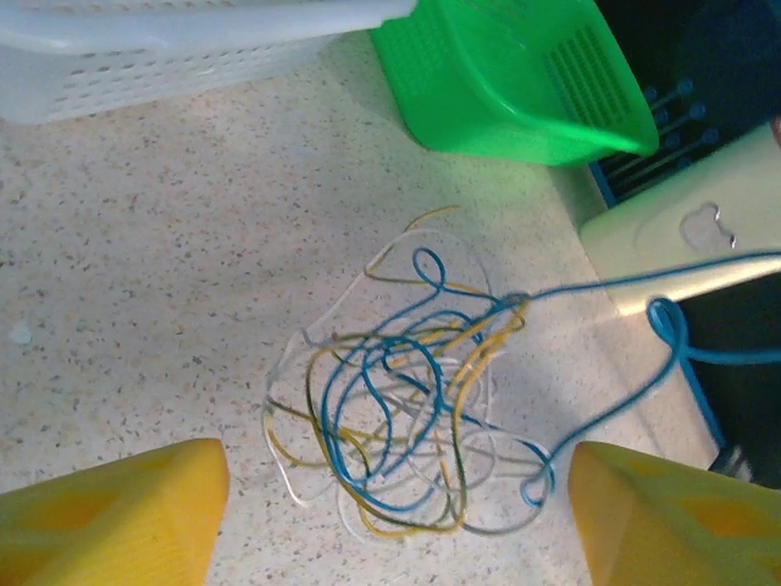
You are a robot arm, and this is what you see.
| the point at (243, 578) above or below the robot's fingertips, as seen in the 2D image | below |
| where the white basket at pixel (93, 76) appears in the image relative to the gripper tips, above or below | above |
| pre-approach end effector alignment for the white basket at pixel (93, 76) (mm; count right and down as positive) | [-129, -64] |
